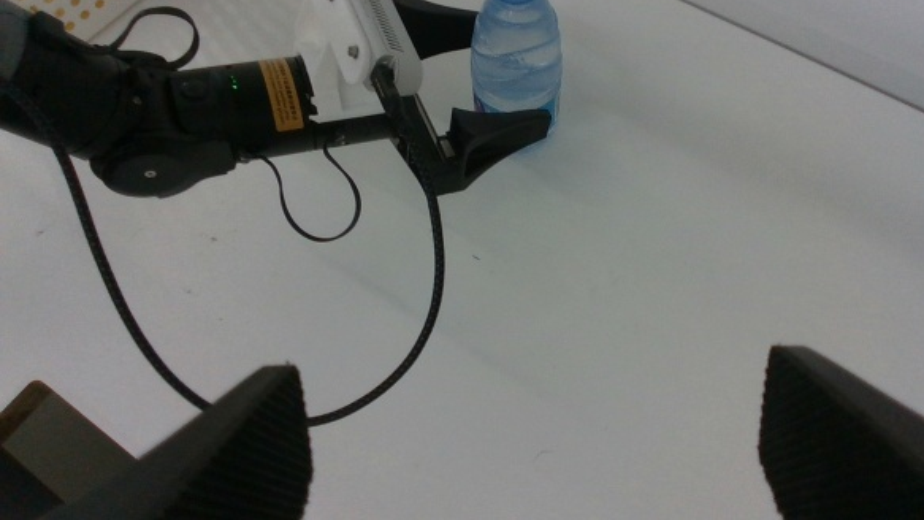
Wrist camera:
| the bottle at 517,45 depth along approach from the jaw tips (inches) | 15.2 |
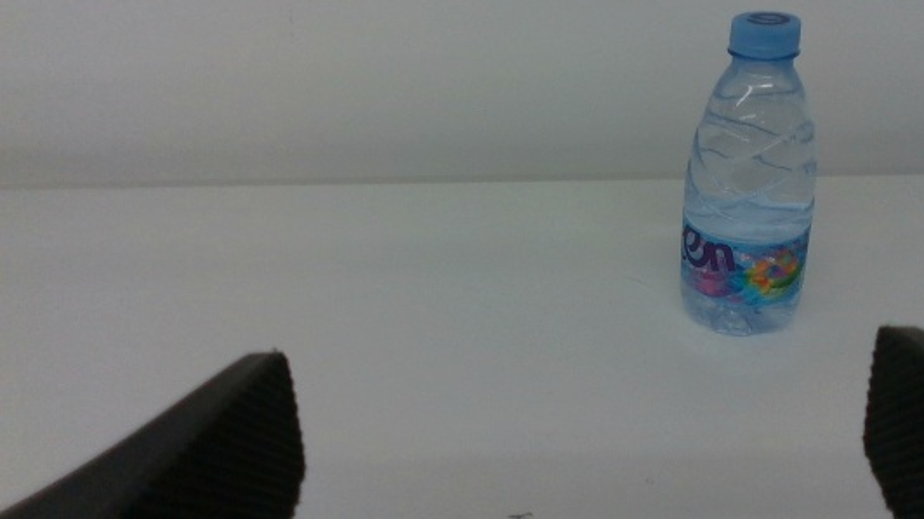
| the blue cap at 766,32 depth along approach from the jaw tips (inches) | 10.3 |
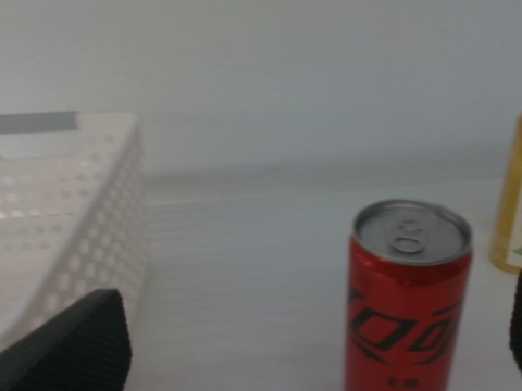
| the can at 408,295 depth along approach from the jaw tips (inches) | 3.1 |
